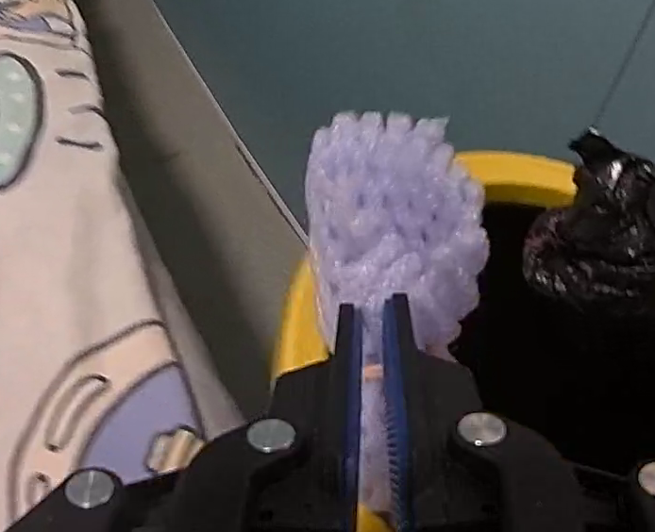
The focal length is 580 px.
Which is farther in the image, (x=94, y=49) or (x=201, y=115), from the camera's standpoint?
(x=94, y=49)

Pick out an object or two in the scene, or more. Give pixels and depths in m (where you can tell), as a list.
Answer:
- grey floor strip (176,121): 1.115 m
- lilac foam net sleeve (394,220)

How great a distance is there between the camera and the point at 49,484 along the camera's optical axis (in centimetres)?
23.0

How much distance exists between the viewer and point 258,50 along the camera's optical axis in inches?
35.65

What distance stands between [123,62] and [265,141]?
495 mm

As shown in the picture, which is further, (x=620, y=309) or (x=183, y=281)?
(x=183, y=281)

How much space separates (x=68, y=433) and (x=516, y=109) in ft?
1.44

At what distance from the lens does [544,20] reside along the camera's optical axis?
42.6cm

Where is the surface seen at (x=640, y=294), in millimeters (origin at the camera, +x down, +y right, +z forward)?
(13, 104, 175)

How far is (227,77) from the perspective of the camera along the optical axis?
3.462 feet

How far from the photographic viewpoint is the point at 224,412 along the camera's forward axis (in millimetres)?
297

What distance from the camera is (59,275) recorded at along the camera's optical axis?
0.993 feet

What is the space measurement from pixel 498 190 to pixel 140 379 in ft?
0.71

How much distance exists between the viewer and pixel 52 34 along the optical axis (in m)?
0.47

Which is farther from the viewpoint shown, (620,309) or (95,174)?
(95,174)

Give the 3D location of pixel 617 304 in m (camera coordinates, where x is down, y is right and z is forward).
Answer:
(0.016, 0.099, 0.181)

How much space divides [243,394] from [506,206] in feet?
1.91

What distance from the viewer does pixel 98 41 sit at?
1.25 metres
